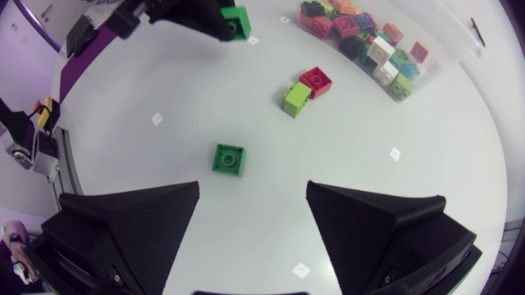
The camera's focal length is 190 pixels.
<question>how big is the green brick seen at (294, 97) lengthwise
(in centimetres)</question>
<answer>4.1</answer>
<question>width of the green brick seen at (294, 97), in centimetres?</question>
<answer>2.5</answer>
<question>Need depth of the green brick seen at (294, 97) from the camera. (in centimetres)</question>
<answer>20.7</answer>
